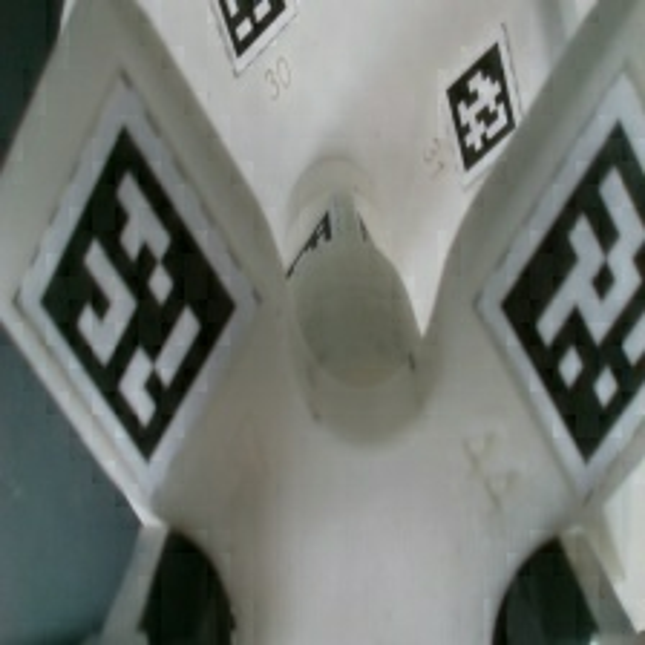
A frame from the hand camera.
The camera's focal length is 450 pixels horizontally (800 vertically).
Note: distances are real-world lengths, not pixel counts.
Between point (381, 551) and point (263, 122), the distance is 122 mm.
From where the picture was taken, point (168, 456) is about 67 mm away.
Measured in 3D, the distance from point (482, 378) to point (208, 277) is 39 mm.
